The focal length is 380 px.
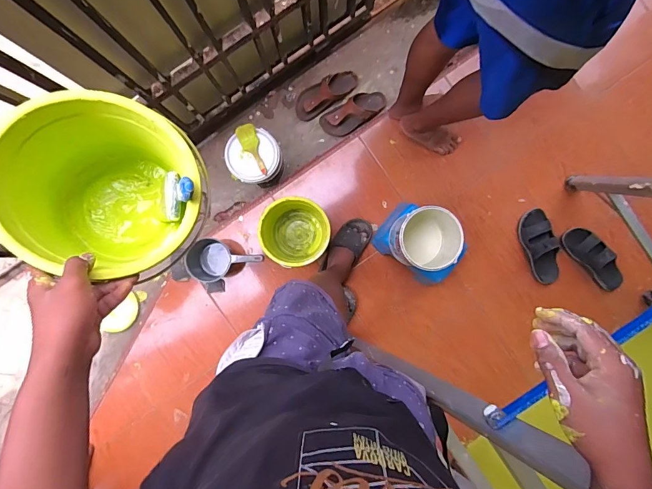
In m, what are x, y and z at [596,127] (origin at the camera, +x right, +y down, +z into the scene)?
(1.126, -0.485, 1.527)

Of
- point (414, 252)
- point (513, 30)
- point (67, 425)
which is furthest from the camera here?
point (414, 252)

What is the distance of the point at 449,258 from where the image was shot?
1.130 meters

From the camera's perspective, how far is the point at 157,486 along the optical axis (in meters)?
0.381

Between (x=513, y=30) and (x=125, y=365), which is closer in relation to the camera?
(x=513, y=30)

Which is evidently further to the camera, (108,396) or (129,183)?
(108,396)

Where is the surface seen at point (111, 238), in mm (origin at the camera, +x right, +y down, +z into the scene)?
(-351, -10, 631)

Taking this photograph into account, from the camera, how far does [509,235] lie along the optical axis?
4.850ft

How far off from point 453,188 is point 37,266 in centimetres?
138.3

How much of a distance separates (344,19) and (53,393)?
4.860 feet

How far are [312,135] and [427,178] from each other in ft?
1.629

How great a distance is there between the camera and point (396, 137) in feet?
4.878

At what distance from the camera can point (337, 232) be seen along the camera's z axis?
4.691ft

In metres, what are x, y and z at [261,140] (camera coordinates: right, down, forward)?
(-0.222, -0.362, 1.316)

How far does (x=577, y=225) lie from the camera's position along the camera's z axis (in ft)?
5.018

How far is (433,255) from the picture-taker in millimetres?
1299

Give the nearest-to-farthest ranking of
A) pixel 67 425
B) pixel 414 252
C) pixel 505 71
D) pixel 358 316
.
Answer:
pixel 67 425, pixel 505 71, pixel 414 252, pixel 358 316

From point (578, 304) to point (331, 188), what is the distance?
107.8 cm

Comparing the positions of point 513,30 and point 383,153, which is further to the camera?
point 383,153

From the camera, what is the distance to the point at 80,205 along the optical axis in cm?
62.3

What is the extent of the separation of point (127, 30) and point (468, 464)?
1342mm

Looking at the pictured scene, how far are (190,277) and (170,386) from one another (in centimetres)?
45.6

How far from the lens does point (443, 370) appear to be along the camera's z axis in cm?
154.5
